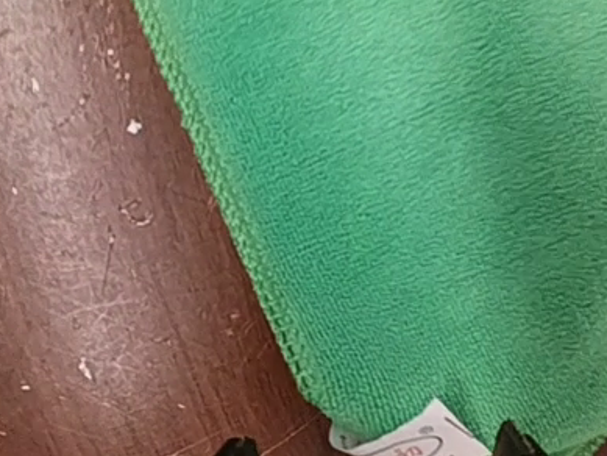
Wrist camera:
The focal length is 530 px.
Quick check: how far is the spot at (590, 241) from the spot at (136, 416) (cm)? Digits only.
12.1
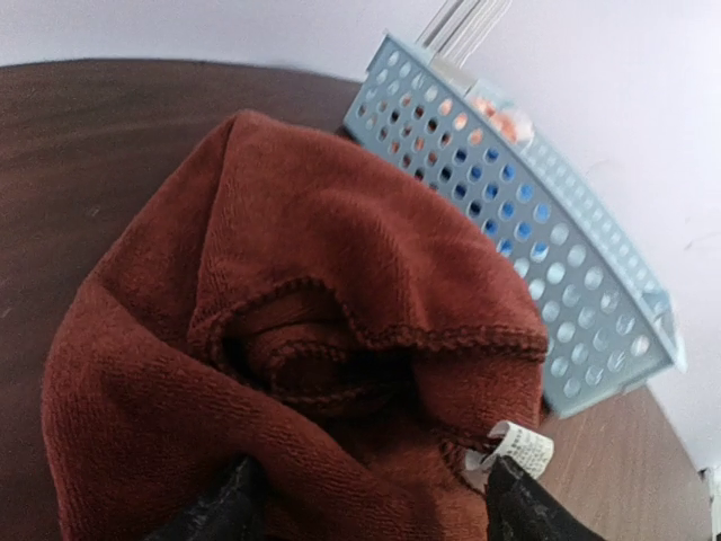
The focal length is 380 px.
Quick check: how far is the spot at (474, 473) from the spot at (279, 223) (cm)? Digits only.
10.3
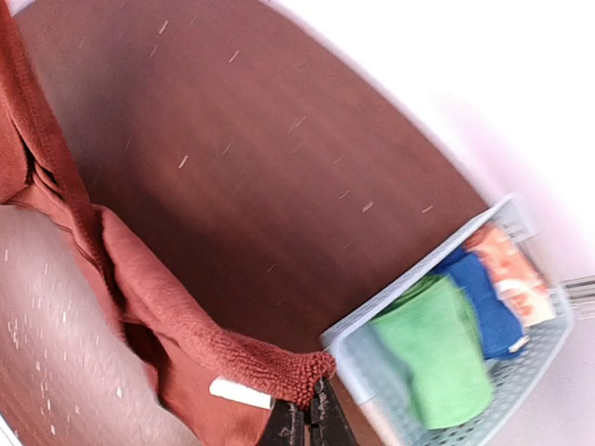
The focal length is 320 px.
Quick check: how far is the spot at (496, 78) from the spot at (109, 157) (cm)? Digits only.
49.1
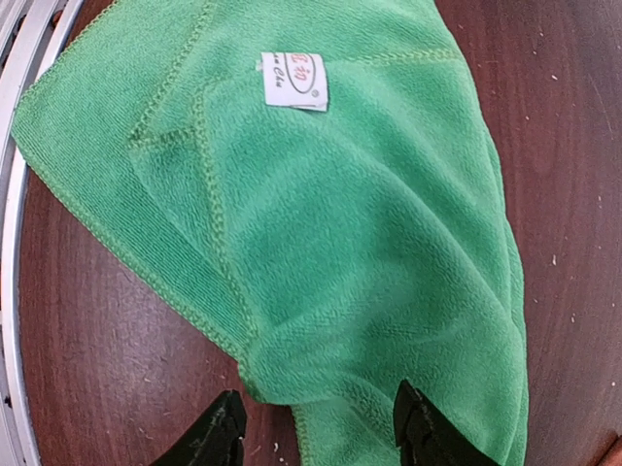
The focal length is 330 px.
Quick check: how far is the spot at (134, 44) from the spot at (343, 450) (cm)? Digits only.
21.6
